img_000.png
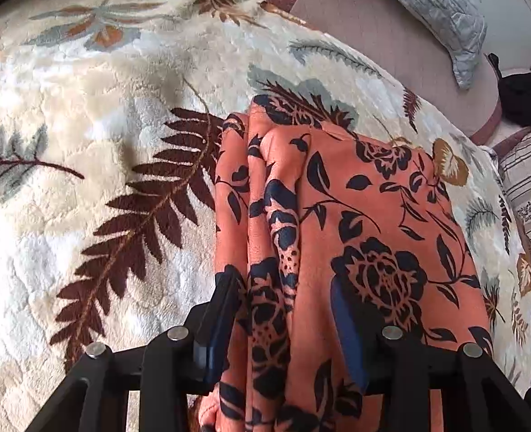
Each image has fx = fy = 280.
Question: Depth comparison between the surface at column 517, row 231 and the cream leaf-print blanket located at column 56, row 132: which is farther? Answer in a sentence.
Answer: The more distant is the surface at column 517, row 231.

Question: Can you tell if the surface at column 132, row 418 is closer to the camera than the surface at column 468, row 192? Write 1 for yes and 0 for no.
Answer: 1

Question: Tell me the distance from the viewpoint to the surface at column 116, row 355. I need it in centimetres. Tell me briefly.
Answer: 7.2 cm, roughly.

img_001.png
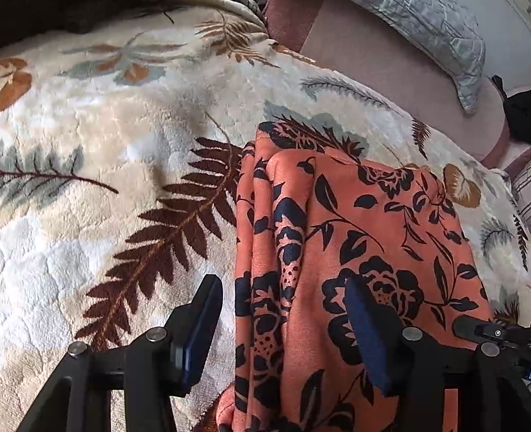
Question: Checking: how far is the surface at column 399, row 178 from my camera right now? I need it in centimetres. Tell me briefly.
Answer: About 21.9 cm from the camera.

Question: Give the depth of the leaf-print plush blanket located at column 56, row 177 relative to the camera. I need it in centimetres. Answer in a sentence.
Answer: Its depth is about 15.0 cm.

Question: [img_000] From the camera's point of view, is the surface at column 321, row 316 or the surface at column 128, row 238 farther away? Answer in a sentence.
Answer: The surface at column 128, row 238 is the more distant one.

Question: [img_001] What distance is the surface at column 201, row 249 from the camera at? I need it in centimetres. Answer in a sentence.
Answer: Its depth is about 17.4 cm.

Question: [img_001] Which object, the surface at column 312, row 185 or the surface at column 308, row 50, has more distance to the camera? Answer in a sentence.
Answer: The surface at column 308, row 50 is further.

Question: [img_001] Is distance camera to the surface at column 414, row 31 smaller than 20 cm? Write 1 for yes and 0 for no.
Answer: 0

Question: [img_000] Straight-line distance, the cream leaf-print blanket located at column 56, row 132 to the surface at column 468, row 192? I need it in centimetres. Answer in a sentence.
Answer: I get 59.6 cm.

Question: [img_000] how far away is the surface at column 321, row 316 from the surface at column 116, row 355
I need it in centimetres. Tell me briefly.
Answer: ~8.5 cm

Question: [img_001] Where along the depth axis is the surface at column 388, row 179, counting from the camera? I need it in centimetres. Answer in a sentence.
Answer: I'd say 21.3 cm.

